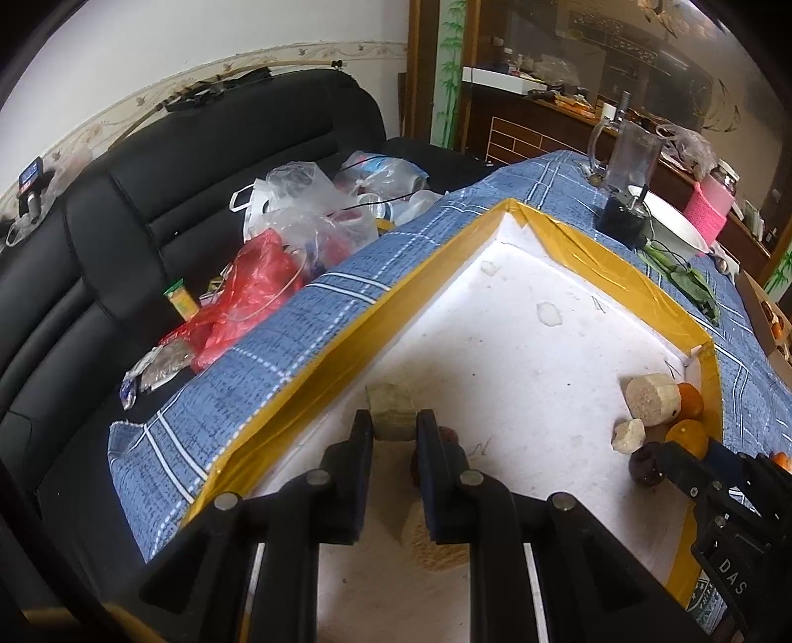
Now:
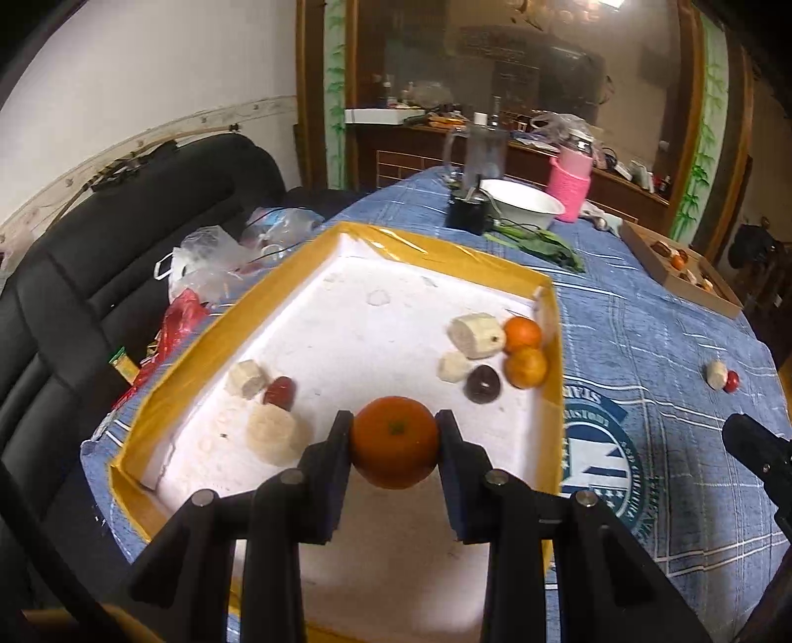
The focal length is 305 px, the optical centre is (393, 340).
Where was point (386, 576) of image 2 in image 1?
out of view
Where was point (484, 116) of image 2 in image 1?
[613, 110]
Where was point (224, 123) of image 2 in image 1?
[325, 58]
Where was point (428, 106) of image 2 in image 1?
[551, 82]
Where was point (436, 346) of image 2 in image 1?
[610, 401]
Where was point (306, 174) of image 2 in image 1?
[409, 126]
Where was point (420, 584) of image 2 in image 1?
out of view
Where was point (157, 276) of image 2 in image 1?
[233, 207]
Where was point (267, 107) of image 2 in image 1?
[372, 50]
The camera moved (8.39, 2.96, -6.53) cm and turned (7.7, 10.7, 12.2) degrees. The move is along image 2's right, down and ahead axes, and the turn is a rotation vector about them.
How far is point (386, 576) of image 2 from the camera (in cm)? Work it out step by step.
Match in image 1: out of view, so can't triangulate
Estimated depth ≈ 12.5 cm
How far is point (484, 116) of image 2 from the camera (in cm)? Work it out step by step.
Match in image 1: (613, 110)
Lens distortion: too large to triangulate
Estimated depth ≈ 75.8 cm
